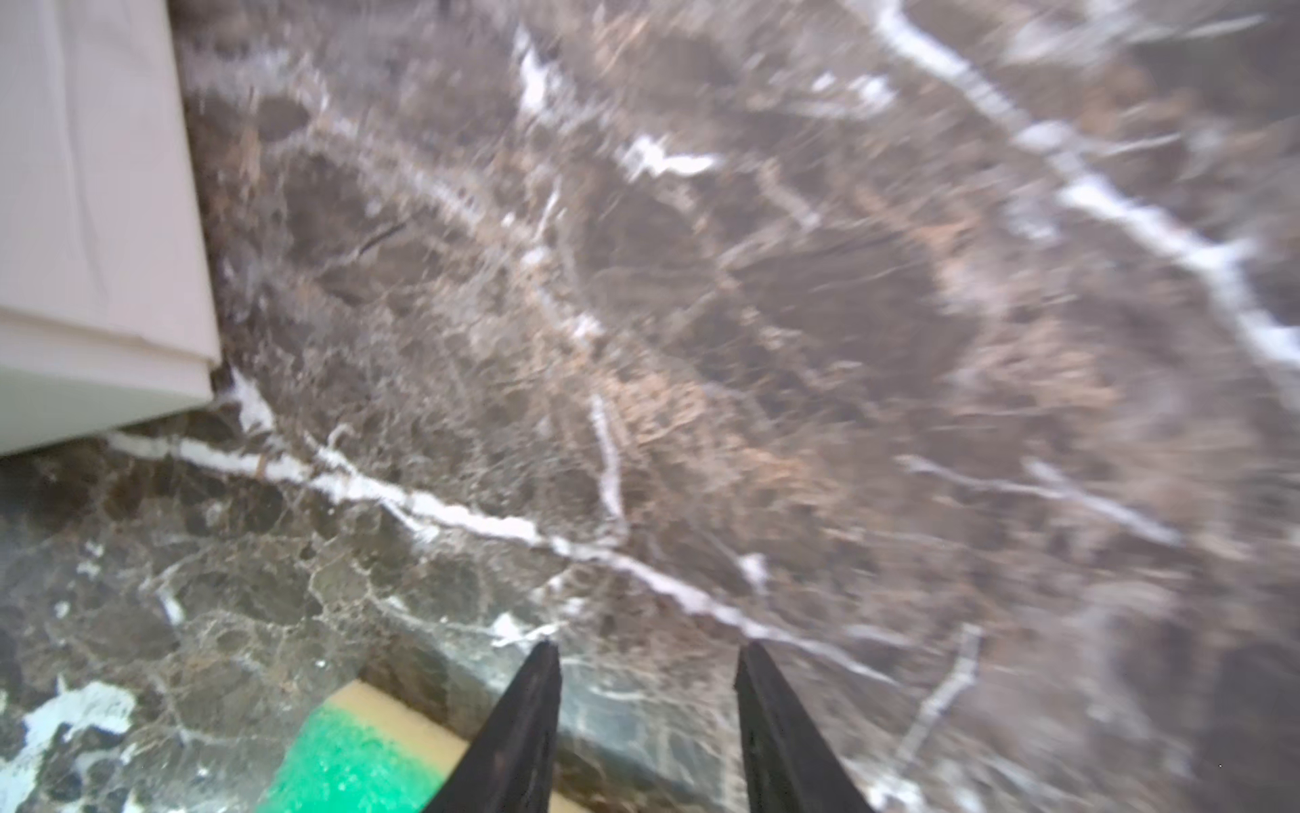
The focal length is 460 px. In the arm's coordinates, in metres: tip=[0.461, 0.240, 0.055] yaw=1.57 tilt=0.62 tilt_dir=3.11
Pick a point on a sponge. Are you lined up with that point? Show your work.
Sponge: pixel (372, 757)
Where the gripper would land if lowered vertically: (644, 620)
Error right in the image ≈ -0.064 m
Error up in the image ≈ -0.025 m
Image right, in the arm's axes = (cos(yaw), sin(yaw)) = (cos(1.57), sin(1.57)) = (0.001, 1.000)
Image up, in the arm's axes = (-sin(yaw), cos(yaw)) = (-1.000, 0.001)
Move = error right × image right + error up × image up = -0.064 × (0.001, 1.000) + (-0.025) × (-1.000, 0.001) = (0.025, -0.064) m
New position = tip + move = (0.461, 0.240) + (0.025, -0.064) = (0.486, 0.176) m
Length of the move = √(0.025² + (-0.064)²) = 0.069 m
Lined up (within 0.02 m)? 0.069 ≥ 0.02, so no
